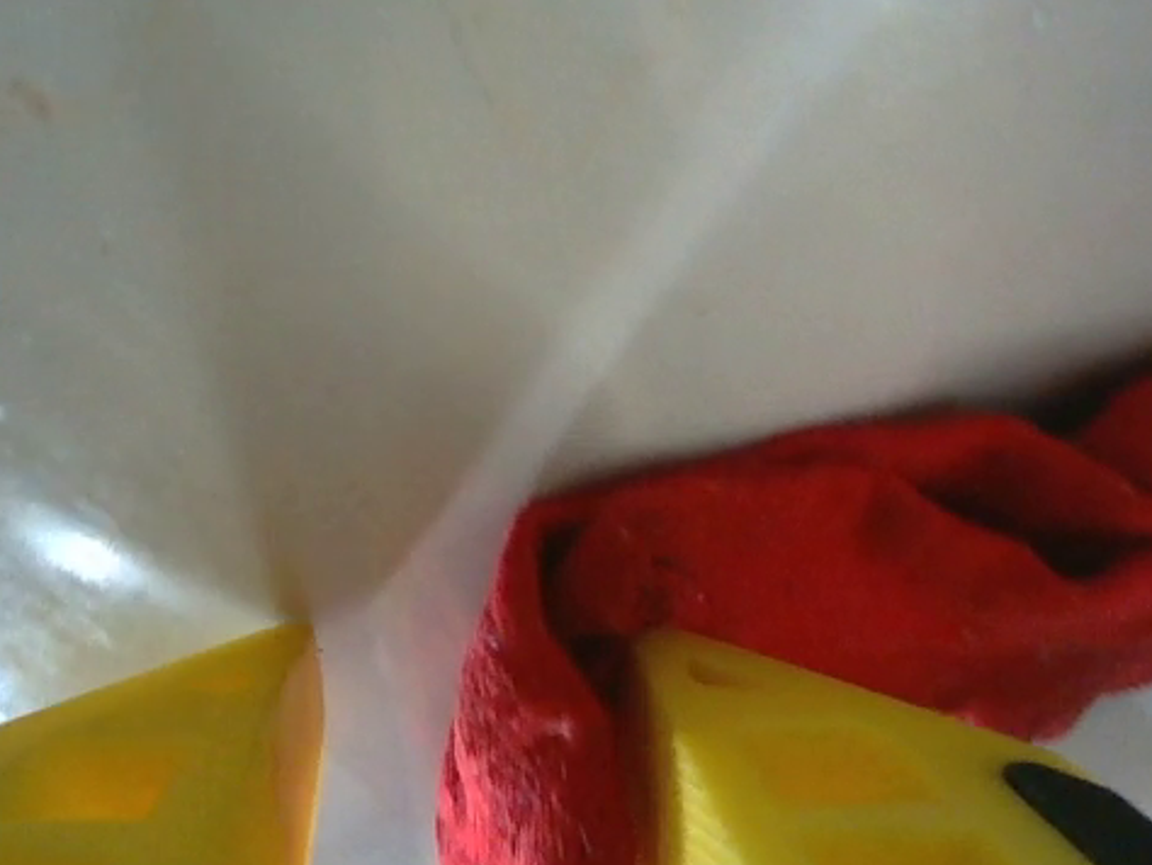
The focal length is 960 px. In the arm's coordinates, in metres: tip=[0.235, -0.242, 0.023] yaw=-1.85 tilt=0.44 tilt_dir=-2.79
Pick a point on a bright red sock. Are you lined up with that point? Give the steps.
Bright red sock: at (992, 572)
Where the gripper would land: (466, 672)
Gap right in the image ≈ 0.057 m
Gap up in the image ≈ -0.001 m
Image right, in the arm's axes = (cos(yaw), sin(yaw)) = (cos(-1.85), sin(-1.85)) = (-0.276, -0.961)
Image up, in the arm's axes = (-sin(yaw), cos(yaw)) = (0.961, -0.276)
Move = gap right × image right + gap up × image up = 0.057 × (-0.276, -0.961) + (-0.001) × (0.961, -0.276) = (-0.017, -0.055) m
Target = tip + move = (0.235, -0.242) + (-0.017, -0.055) = (0.218, -0.297) m
Distance to move = √((-0.017)² + (-0.055)²) = 0.058 m
Lined up (within 0.02 m)? 0.058 ≥ 0.02, so no
